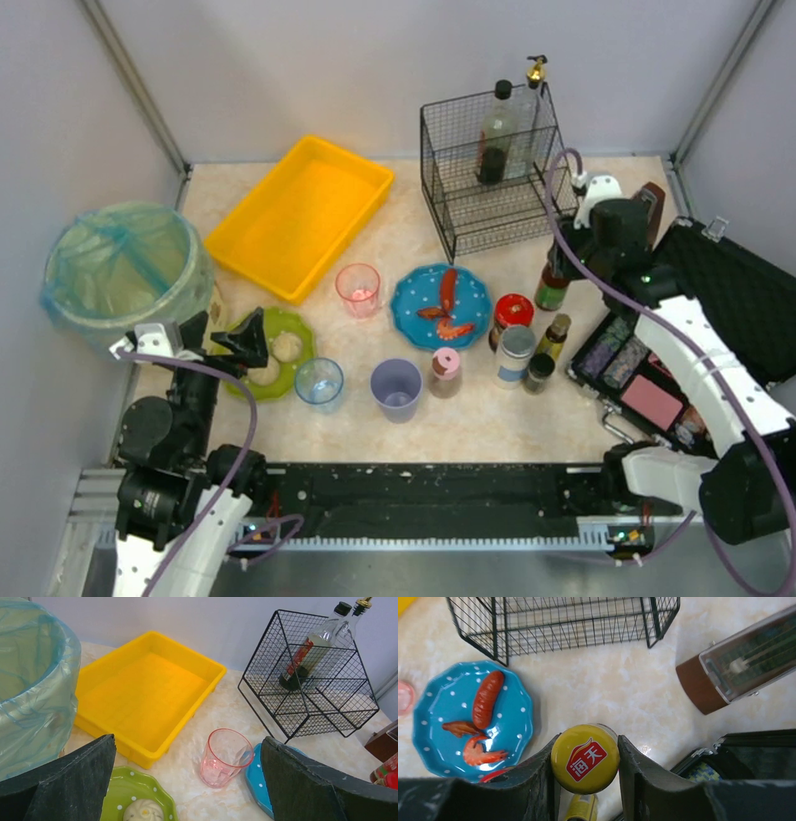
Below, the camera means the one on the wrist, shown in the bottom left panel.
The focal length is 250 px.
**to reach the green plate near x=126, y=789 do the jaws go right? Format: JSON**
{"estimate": false}

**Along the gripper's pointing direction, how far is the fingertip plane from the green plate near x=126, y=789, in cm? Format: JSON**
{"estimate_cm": 8.6}

